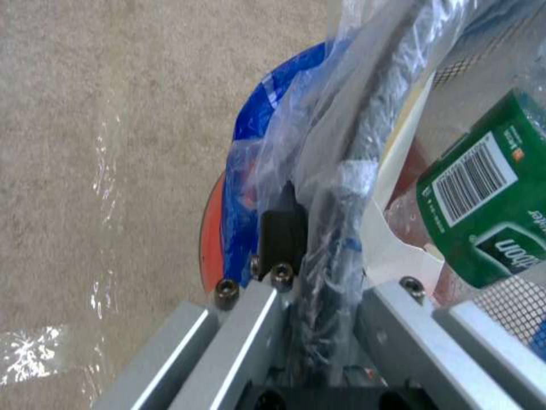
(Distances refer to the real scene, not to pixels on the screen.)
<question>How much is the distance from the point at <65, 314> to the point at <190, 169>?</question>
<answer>About 23 centimetres.</answer>
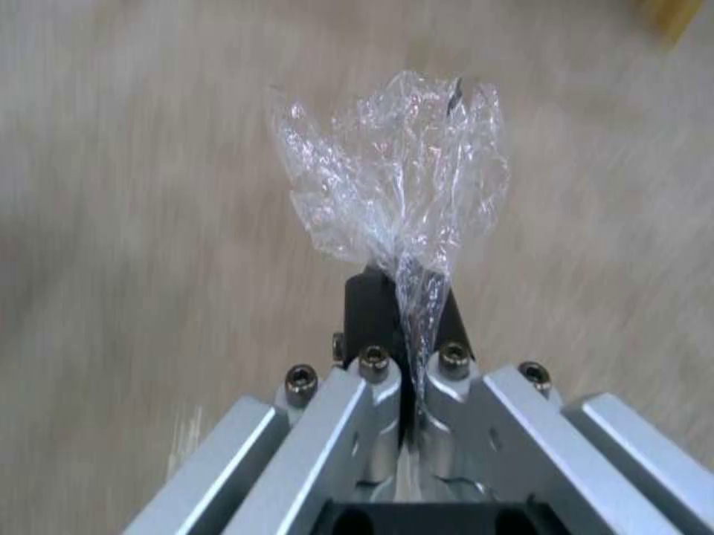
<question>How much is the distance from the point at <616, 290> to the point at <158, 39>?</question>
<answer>About 86 centimetres.</answer>
